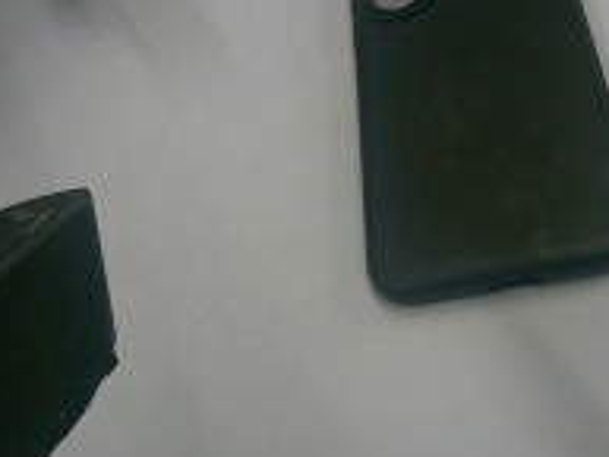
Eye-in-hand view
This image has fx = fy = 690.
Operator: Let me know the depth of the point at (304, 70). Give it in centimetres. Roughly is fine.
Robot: Approximately 25 cm
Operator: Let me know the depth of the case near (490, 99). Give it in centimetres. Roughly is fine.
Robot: Approximately 20 cm
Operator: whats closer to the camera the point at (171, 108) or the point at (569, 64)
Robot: The point at (569, 64)
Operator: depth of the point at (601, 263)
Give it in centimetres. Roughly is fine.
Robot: Approximately 17 cm
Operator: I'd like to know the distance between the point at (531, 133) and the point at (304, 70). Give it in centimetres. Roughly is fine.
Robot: Approximately 9 cm
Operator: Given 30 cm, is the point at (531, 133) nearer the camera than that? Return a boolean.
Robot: True
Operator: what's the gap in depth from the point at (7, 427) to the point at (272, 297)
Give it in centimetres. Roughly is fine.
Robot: Approximately 14 cm
